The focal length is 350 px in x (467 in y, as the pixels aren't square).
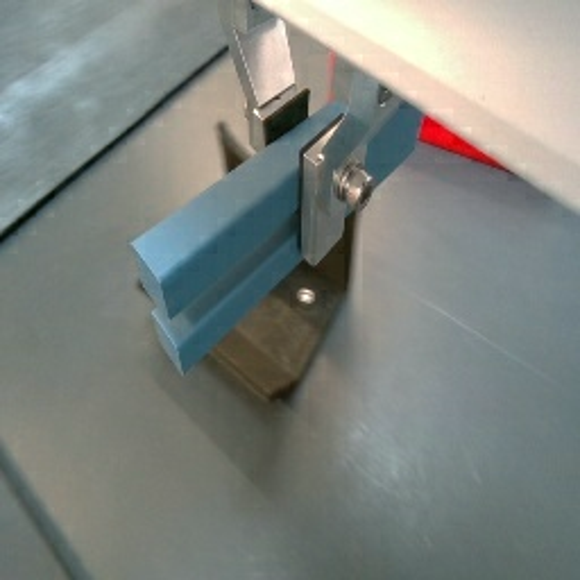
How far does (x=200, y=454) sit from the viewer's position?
23.2 cm

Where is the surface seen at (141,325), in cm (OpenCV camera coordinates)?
(-11.3, 2.1, 28.1)

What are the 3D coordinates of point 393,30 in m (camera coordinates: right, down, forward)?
(0.021, -0.038, 0.068)

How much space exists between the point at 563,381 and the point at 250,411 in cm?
21.5

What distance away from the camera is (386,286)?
28.4cm

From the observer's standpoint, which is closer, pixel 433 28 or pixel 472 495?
pixel 433 28

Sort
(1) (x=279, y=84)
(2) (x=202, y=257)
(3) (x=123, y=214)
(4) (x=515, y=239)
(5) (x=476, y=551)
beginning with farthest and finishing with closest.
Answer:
(3) (x=123, y=214) → (4) (x=515, y=239) → (5) (x=476, y=551) → (1) (x=279, y=84) → (2) (x=202, y=257)

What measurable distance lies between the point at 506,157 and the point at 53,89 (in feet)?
1.392

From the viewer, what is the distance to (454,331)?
262 mm

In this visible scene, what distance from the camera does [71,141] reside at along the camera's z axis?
1.186 feet

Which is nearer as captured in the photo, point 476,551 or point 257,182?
point 257,182

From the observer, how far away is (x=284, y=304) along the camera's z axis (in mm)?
272

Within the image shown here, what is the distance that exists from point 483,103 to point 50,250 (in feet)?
1.186

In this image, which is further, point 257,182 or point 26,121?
point 26,121

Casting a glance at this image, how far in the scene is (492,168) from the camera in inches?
13.30

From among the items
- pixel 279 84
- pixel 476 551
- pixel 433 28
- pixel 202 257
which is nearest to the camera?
pixel 433 28

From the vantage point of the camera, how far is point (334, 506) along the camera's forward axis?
21.3cm

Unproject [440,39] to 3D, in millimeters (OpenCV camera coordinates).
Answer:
(28, -34, 63)

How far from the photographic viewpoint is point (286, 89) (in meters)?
0.134

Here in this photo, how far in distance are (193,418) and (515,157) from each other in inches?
8.88

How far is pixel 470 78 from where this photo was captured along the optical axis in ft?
0.201

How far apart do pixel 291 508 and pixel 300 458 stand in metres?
0.023
